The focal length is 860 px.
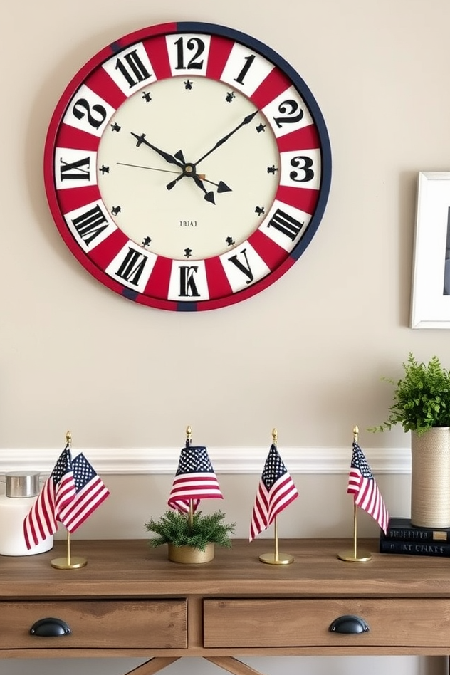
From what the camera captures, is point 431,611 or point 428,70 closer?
point 431,611

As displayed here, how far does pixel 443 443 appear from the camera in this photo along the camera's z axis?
235cm

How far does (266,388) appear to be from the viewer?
255cm

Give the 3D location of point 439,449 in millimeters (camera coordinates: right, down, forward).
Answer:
(580, 305, 2353)

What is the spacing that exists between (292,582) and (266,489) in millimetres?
268

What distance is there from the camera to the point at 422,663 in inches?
102

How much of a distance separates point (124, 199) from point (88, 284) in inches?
10.4

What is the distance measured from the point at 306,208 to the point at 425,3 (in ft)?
2.25

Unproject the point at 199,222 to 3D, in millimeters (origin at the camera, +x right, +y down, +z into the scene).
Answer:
(-74, -329, 2501)

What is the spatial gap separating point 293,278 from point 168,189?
0.45 meters

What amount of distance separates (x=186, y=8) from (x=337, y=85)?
1.59 ft

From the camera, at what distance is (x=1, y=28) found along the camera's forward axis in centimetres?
248

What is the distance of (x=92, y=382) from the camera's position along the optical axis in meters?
2.51

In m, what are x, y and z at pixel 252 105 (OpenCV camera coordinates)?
(0.08, -0.66, 2.51)

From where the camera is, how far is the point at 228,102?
98.5 inches

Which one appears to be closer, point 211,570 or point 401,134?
point 211,570

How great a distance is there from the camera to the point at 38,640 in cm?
206

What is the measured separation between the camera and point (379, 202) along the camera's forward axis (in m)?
2.56

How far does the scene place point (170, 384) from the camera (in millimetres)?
2529

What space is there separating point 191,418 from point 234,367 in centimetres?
20
